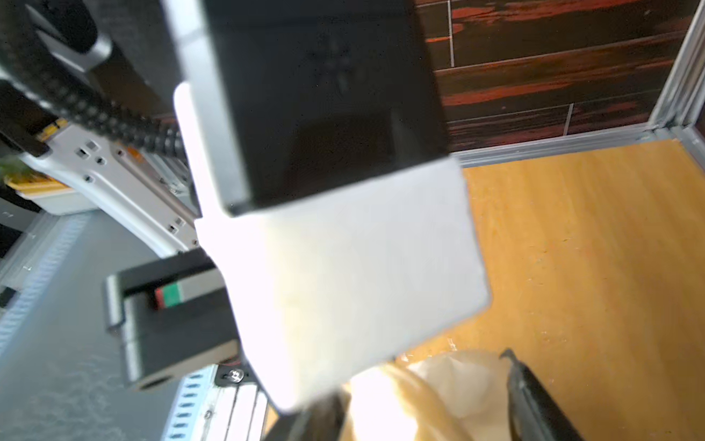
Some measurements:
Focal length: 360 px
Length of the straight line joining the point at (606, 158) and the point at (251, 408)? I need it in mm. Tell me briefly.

My estimate is 672 millimeters.

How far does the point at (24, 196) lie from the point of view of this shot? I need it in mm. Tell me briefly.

Depth: 828 millimeters.

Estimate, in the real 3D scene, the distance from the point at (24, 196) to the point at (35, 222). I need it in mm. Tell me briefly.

Straight line: 72 millimeters.

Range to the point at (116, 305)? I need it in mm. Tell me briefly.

It's roughly 107 millimeters from the lens.

